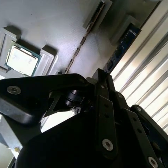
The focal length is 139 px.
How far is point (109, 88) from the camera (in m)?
0.130
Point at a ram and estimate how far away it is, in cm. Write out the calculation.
Location: (122, 47)
Edge pixels: (106, 71), (136, 26)
Apparent span = sqrt((136 - 106)^2 + (71 - 26)^2) = 54 px
Physical span: about 5.5 cm
Distance from the camera = focal length * physical span / apparent span = 139 * 5.5 / 54 = 14.2 cm
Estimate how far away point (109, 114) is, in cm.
8.4
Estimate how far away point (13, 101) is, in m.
0.068
